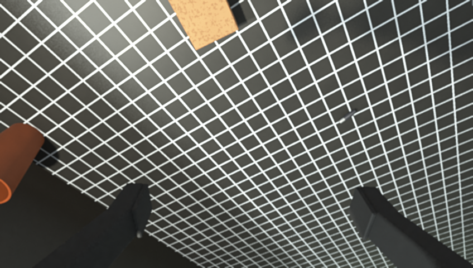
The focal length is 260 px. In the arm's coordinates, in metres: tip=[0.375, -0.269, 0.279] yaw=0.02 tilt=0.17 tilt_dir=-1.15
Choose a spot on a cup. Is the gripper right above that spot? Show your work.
Cup: pixel (17, 156)
Where the gripper would land: (227, 33)
Gap right in the picture: about -0.309 m
Gap up in the picture: about -0.166 m
Picture right, in the arm's axes = (cos(yaw), sin(yaw)) = (cos(0.02), sin(0.02)) = (1.000, 0.020)
Picture up, in the arm's axes = (-sin(yaw), cos(yaw)) = (-0.020, 1.000)
Move = gap right * picture right + gap up * picture up = -0.309 * (1.000, 0.020) + (-0.166) * (-0.020, 1.000) = (-0.306, -0.172) m
Goal = tip + move = (0.375, -0.269) + (-0.306, -0.172) = (0.069, -0.441) m
Length of the move = sqrt((-0.306)^2 + (-0.172)^2) = 0.351 m
Lined up (within 0.02 m)? 0.351 >= 0.02, so no
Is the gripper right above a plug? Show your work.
Plug: pixel (348, 115)
Where the gripper would land: (227, 33)
Gap right in the picture: about 0.214 m
Gap up in the picture: about -0.148 m
Picture right, in the arm's axes = (cos(yaw), sin(yaw)) = (cos(0.02), sin(0.02)) = (1.000, 0.020)
Picture up, in the arm's axes = (-sin(yaw), cos(yaw)) = (-0.020, 1.000)
Move = gap right * picture right + gap up * picture up = 0.214 * (1.000, 0.020) + (-0.148) * (-0.020, 1.000) = (0.217, -0.144) m
Goal = tip + move = (0.375, -0.269) + (0.217, -0.144) = (0.592, -0.413) m
Length of the move = sqrt(0.217^2 + (-0.144)^2) = 0.260 m
Lined up (within 0.02 m)? 0.260 >= 0.02, so no
